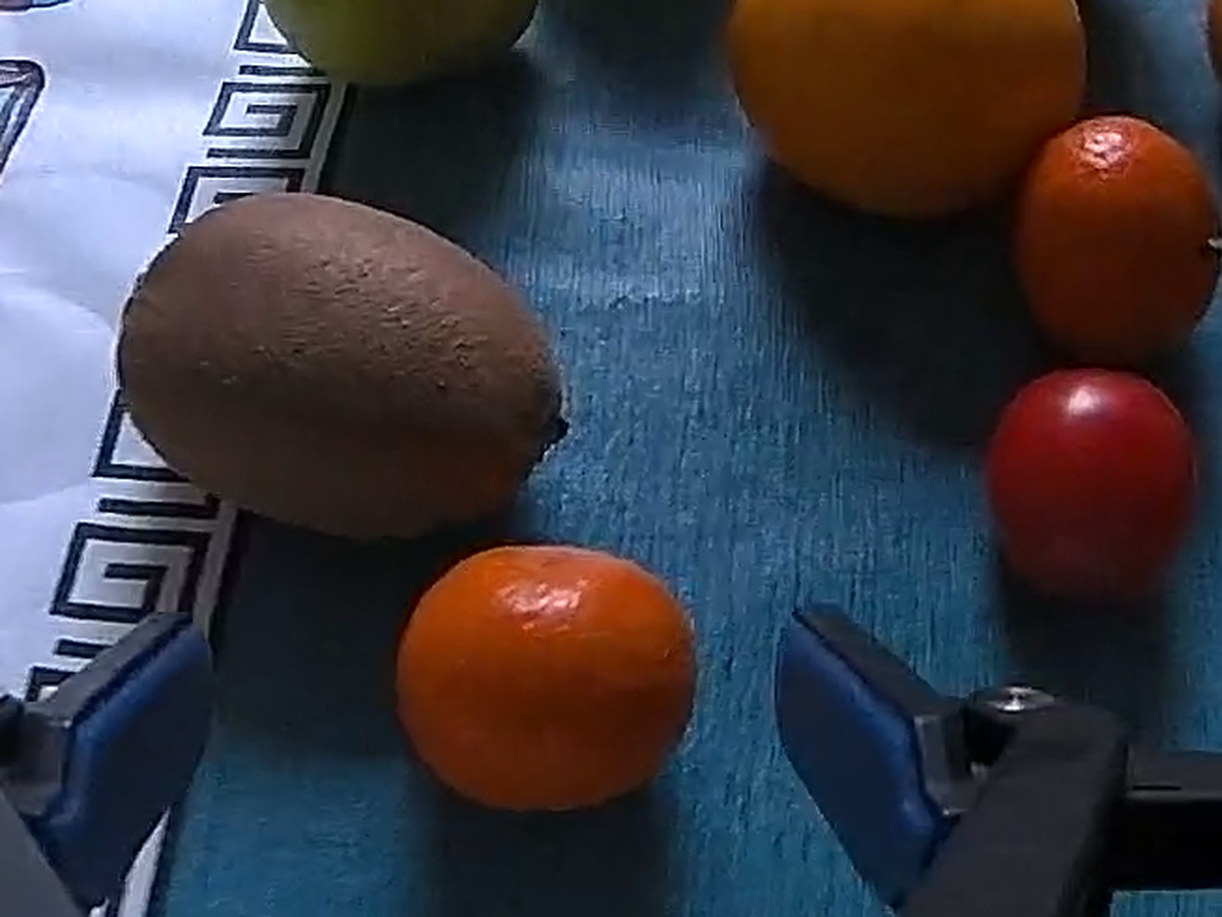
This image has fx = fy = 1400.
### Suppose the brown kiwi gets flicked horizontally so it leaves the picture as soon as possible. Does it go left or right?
left

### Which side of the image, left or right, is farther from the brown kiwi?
right

